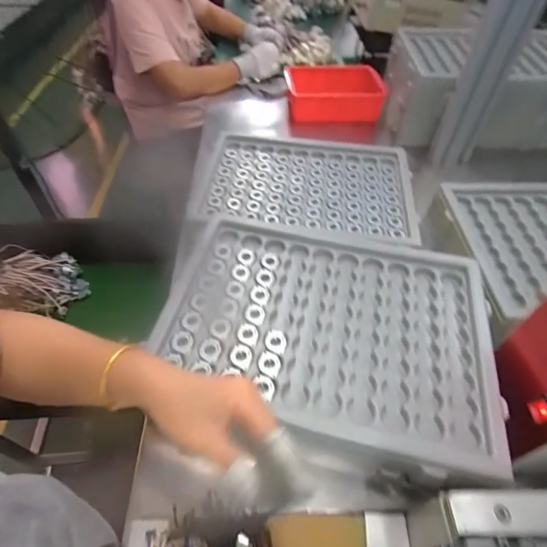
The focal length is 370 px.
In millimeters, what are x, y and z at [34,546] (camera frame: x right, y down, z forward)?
(-134, 153, 205)

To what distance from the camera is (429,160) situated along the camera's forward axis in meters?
0.901

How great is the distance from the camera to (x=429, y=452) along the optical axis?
35.8cm

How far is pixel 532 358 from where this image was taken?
379 millimetres

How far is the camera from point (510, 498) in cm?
28.0

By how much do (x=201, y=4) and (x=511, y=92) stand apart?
3.916 ft

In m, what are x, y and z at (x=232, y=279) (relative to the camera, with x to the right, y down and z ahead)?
(-0.056, 0.008, 0.499)

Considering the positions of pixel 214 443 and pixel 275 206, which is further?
pixel 275 206

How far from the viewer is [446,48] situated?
3.350 feet

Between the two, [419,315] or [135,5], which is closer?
[419,315]

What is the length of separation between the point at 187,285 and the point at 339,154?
0.473 metres

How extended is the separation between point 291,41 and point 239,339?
1272 mm

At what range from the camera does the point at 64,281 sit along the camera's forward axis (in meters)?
0.888

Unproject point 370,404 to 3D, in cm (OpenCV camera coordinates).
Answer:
(10.6, 14.2, 39.8)

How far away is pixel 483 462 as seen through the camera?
35.3 centimetres

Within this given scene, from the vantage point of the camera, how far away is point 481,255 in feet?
1.913

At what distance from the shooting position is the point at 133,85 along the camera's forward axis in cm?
111.8

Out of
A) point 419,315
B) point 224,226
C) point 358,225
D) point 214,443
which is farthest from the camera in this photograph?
point 358,225

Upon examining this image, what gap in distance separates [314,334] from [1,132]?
102.6 centimetres

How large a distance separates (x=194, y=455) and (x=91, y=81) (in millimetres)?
1975

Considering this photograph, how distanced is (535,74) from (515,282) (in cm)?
57.6

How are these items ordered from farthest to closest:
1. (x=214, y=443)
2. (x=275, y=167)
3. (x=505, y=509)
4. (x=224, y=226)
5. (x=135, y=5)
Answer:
(x=135, y=5), (x=275, y=167), (x=224, y=226), (x=505, y=509), (x=214, y=443)
